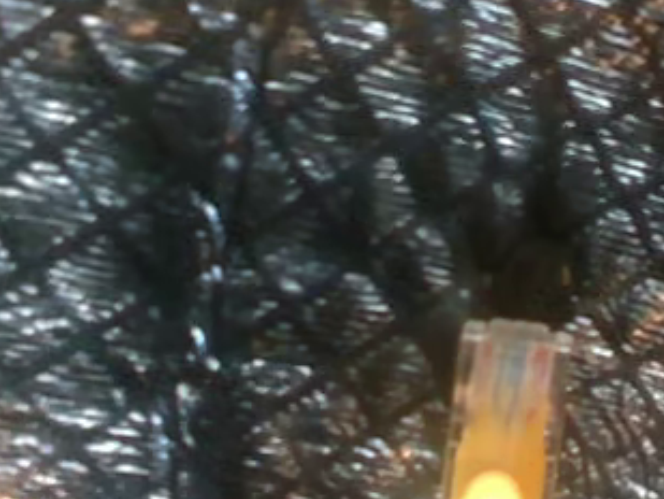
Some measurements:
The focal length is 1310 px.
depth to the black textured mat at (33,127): 5 inches.
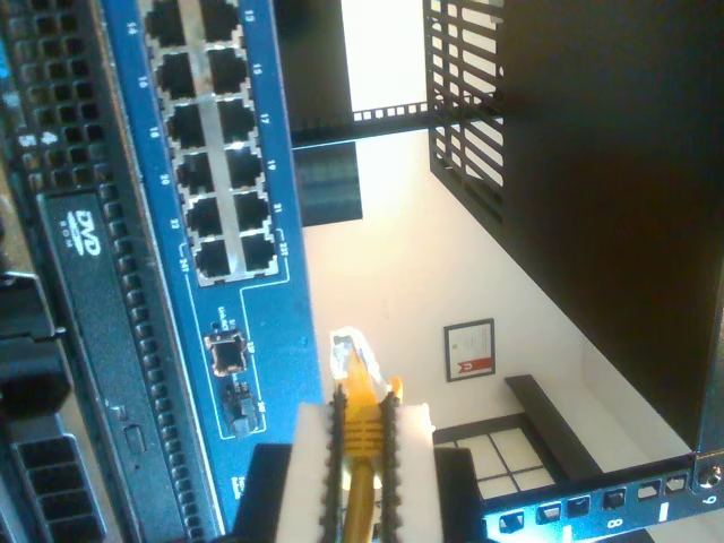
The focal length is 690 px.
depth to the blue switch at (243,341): 9 inches.
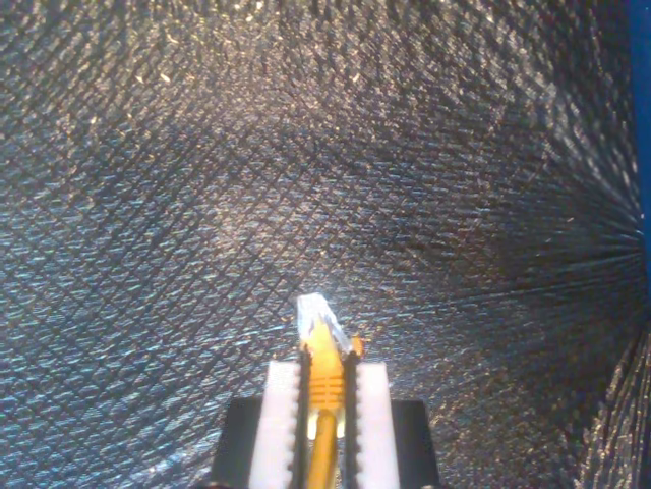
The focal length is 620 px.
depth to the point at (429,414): 13 inches.
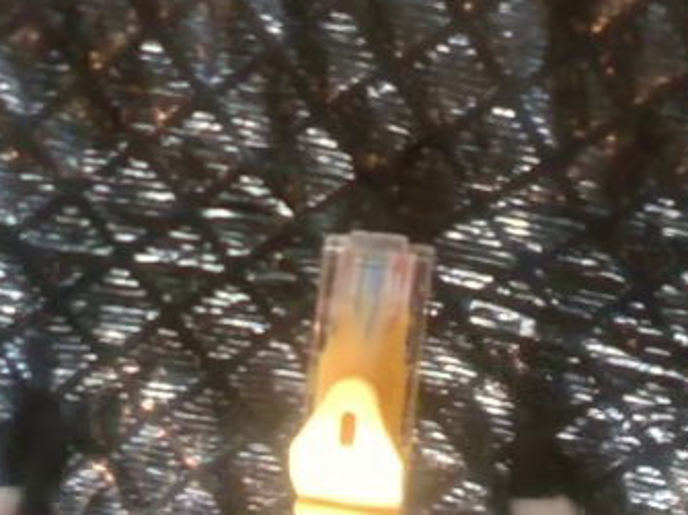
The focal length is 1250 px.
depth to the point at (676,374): 5 inches.
